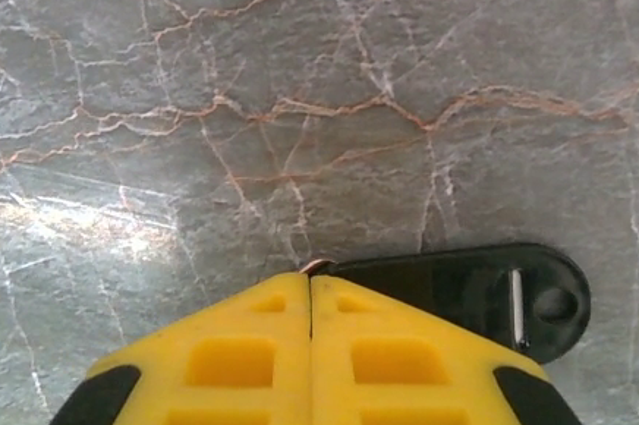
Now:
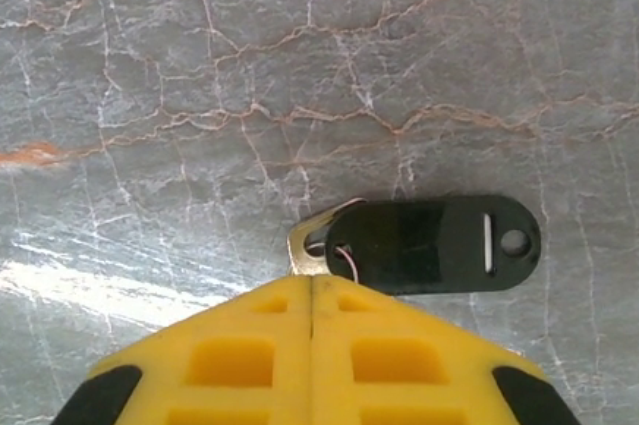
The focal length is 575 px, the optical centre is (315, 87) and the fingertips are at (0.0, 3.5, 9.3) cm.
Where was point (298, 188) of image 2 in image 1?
[288, 211]
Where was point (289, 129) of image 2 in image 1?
[271, 130]
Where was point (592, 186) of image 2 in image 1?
out of view
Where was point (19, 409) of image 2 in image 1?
out of view
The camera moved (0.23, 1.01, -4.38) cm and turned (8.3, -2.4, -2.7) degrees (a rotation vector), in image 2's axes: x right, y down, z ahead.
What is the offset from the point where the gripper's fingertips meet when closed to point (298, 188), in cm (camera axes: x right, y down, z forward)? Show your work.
In image 1: (288, 211)
Lens distortion: small
Without the rotation = (288, 211) rotated by (-8.3, 2.4, 2.7) degrees = (303, 300)
Shift in y = 300 - 188 = 112 px
Pixels from centre = 300 - 87 = 213 px
Depth = (focal length * move down - pixels from centre * move ahead) / shift = (575 * 1.01 - 213 * (-4.38)) / 112 = (580.75 - (-932.94)) / 112 = 1513.69 / 112 = 13.5 cm
Right of the camera = (x - centre x) * depth / focal length = (298 - 315) * 13.5 / 575 = -0.4 cm
Down from the camera = (y - centre y) * depth / focal length = (188 - 87) * 13.5 / 575 = 2.4 cm
From the fingertips = (right, down, depth) - fingertips = (-0.4, 2.4, 13.5) - (0.0, 3.5, 9.3) = (-0.4, -1.1, 4.2) cm
Is that point where the fingertips would close? no
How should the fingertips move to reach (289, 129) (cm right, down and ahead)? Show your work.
In image 1: (271, 130)
Lens distortion: small
Without the rotation = (271, 130) rotated by (-8.3, 2.4, 2.7) degrees = (291, 213)
Shift in y = 213 - 129 = 84 px
Pixels from centre = 213 - 87 = 126 px
Depth = (focal length * move down - pixels from centre * move ahead) / shift = (575 * 1.01 - 126 * (-4.38)) / 84 = (580.75 - (-551.88)) / 84 = 1132.63 / 84 = 13.5 cm
Right of the camera = (x - centre x) * depth / focal length = (289 - 315) * 13.5 / 575 = -0.6 cm
Down from the camera = (y - centre y) * depth / focal length = (129 - 87) * 13.5 / 575 = 1.0 cm
From the fingertips = (right, down, depth) - fingertips = (-0.6, 1.0, 13.5) - (0.0, 3.5, 9.3) = (-0.6, -2.5, 4.2) cm
Is that point where the fingertips would close? no
